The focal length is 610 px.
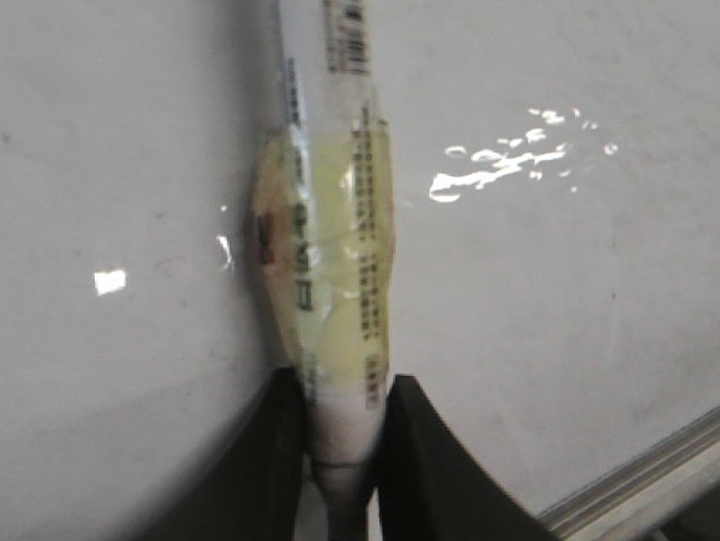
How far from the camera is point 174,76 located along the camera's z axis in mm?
111

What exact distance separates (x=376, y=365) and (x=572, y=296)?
0.08 m

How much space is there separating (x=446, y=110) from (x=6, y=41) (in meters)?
0.09

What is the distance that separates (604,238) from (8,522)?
0.483ft

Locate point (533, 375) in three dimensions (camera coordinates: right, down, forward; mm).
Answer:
(44, 26, 158)

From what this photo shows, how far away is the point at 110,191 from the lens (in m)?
0.11

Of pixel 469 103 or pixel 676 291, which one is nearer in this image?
pixel 469 103

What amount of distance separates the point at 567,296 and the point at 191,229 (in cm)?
9.8

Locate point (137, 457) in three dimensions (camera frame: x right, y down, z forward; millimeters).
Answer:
(-41, 35, 116)

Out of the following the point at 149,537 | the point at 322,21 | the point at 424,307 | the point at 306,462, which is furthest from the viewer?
the point at 424,307

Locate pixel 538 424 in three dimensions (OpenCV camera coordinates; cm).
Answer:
(4.5, 3.9, 16.1)

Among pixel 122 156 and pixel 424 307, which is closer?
pixel 122 156

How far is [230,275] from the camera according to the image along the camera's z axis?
0.388ft

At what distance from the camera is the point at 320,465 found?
0.336 feet

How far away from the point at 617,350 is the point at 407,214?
0.08m

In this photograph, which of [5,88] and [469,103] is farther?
[469,103]

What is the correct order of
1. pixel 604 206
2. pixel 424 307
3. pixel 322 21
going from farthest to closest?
pixel 604 206 > pixel 424 307 > pixel 322 21

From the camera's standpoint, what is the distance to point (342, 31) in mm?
93

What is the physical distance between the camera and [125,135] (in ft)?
0.35

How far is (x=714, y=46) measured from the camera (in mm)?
178

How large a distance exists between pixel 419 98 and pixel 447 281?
0.04 meters

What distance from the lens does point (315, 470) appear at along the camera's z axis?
0.10 metres

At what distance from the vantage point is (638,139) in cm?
16.7
